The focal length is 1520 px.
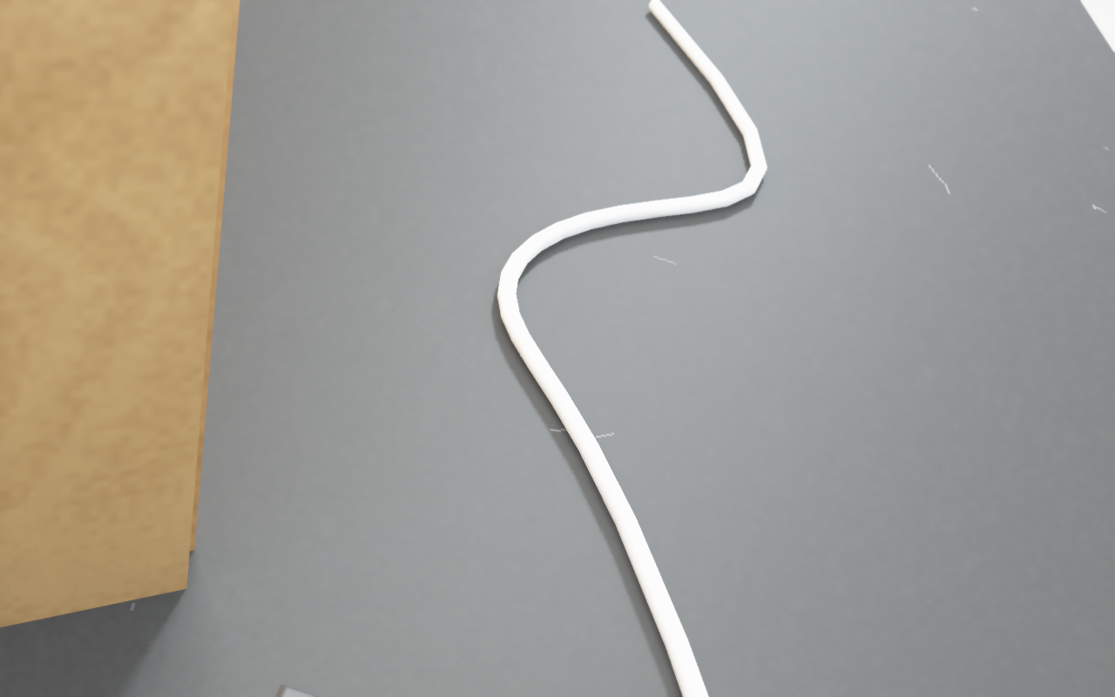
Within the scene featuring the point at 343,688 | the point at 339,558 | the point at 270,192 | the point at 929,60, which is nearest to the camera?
the point at 343,688

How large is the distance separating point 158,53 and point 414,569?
0.350ft

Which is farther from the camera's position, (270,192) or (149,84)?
(270,192)

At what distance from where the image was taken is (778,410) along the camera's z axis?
31.0cm

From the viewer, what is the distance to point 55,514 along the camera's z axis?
8.64 inches

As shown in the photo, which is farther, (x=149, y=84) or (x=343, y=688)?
(x=343, y=688)

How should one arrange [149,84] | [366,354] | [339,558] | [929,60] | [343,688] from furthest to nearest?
[929,60], [366,354], [339,558], [343,688], [149,84]

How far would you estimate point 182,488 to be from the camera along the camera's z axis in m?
0.228

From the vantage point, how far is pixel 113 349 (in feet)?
0.674

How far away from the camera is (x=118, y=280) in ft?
0.652

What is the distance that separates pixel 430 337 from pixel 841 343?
9.2 centimetres

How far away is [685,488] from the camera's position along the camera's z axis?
0.286 meters

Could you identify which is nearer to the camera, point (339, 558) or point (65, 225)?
point (65, 225)

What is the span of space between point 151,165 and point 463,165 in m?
0.174

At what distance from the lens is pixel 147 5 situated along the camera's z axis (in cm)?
17.6

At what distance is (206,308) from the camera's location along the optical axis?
0.208 m

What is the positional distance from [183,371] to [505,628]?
2.80 inches

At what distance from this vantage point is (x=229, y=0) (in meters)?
0.180

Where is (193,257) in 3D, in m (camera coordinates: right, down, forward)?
(-0.048, -0.012, 0.202)

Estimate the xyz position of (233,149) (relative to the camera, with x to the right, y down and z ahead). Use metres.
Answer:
(-0.074, -0.045, 0.345)

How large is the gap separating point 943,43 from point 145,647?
0.337m

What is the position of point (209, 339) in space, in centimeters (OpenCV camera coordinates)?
(-5.1, -0.1, 22.2)
